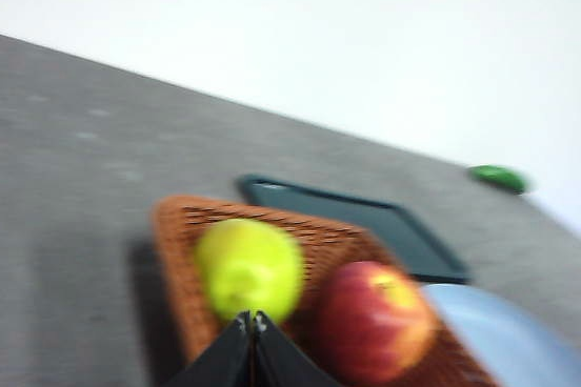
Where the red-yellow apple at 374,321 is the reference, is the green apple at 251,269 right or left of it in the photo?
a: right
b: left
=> b
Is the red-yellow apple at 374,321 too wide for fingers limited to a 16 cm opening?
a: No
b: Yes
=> a
